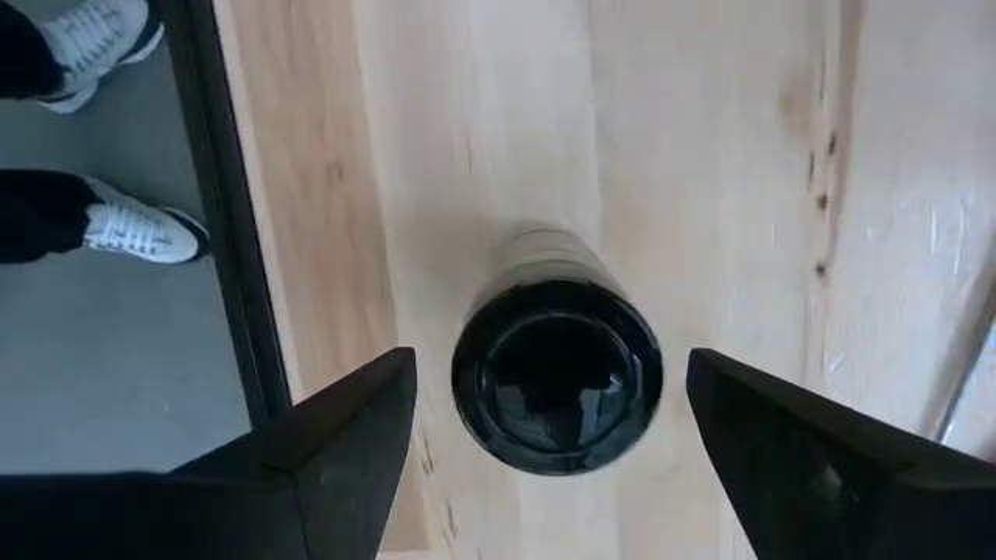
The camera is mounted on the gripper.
how far is the hand from the black-capped jar at (556, 374) at the finger tips

0.006 meters.

